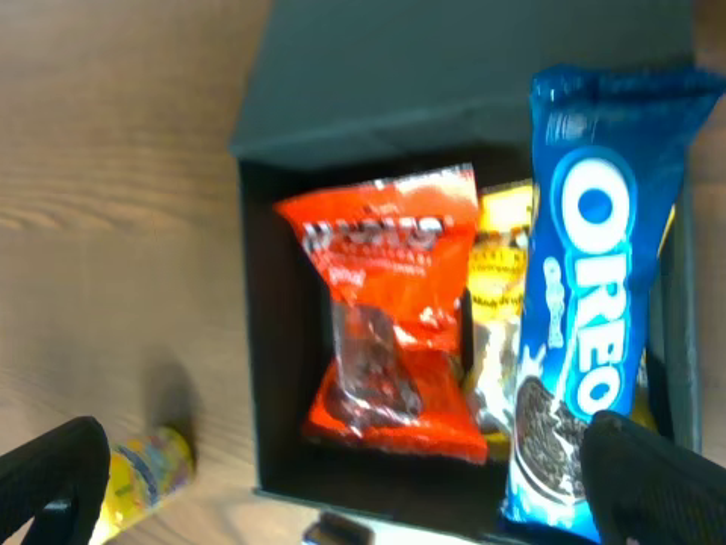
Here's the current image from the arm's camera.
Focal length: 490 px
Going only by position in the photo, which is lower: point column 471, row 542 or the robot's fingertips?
point column 471, row 542
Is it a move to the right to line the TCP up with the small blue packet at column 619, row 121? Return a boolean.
true
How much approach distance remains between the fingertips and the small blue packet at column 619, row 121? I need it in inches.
roughly 4.0 in
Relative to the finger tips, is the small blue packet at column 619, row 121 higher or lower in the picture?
higher
